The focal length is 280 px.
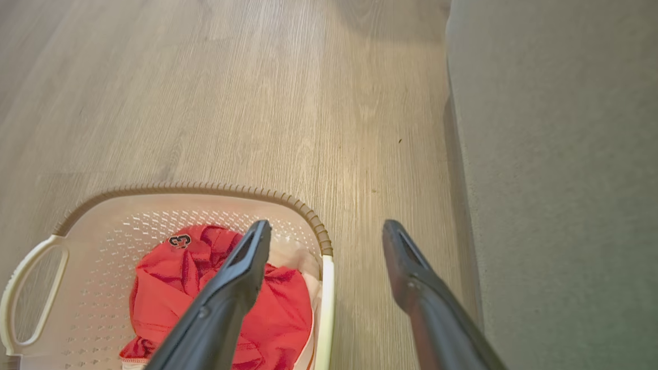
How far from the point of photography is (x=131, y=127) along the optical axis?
1.774 feet

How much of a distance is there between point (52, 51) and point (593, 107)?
1.092 m

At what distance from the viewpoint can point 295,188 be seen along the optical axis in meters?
0.435

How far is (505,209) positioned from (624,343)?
0.351 feet

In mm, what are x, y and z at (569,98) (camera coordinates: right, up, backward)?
(130, 47, -149)

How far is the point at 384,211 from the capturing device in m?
0.404

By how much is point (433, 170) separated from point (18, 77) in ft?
3.449

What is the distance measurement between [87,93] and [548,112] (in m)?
0.828

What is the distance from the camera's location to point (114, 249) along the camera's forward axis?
324 millimetres

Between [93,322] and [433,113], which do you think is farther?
[433,113]

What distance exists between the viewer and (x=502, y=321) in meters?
0.210

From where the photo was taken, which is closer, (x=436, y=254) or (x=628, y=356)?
(x=628, y=356)

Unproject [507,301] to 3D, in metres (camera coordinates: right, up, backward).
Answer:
(0.130, -0.085, -0.205)

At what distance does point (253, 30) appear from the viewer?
1.988 feet

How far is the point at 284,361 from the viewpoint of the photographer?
0.932 ft

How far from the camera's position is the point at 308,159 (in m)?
0.453

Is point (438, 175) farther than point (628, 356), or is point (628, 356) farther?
point (438, 175)
